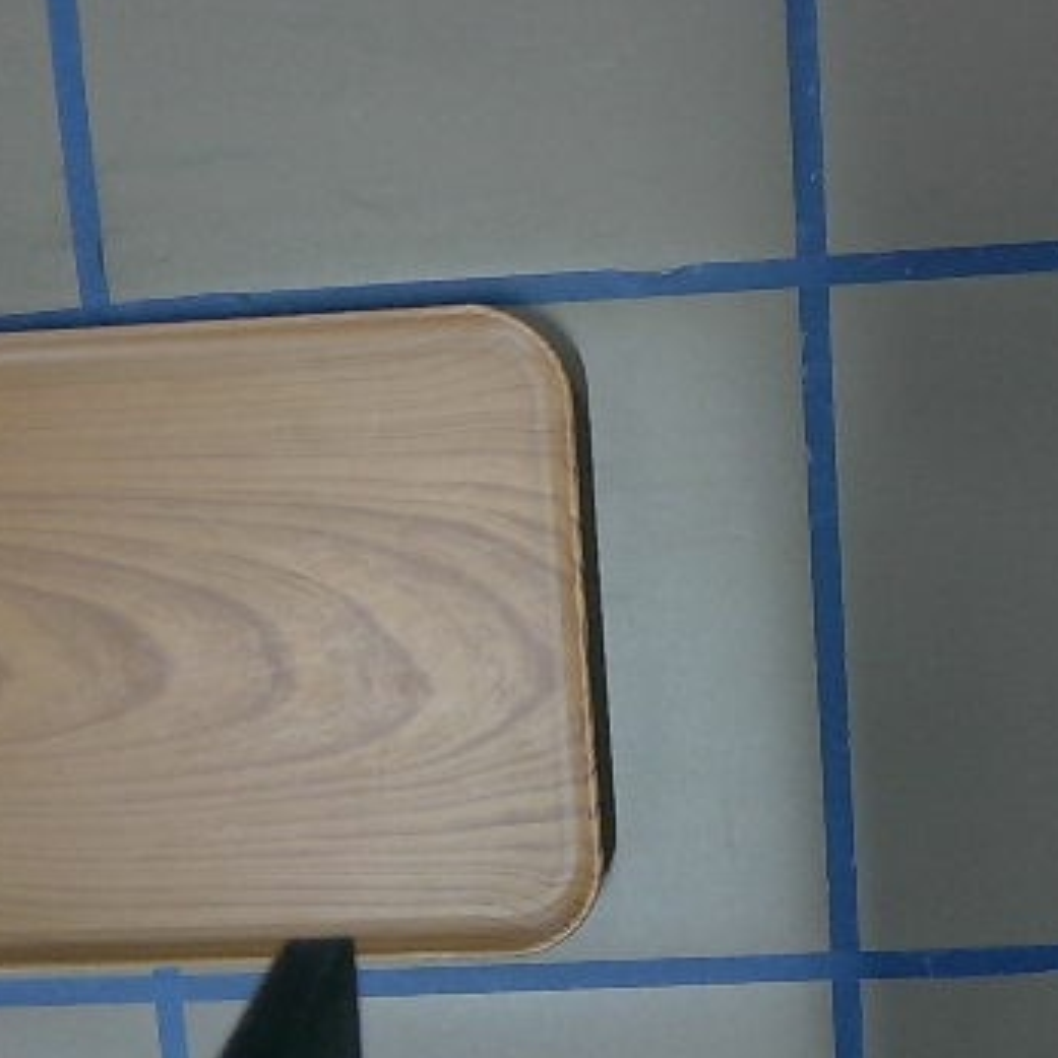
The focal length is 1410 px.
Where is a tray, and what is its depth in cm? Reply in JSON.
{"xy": [150, 641], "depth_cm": 49.5}
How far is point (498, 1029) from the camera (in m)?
0.507
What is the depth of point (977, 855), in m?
0.490
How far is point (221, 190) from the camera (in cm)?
47.7
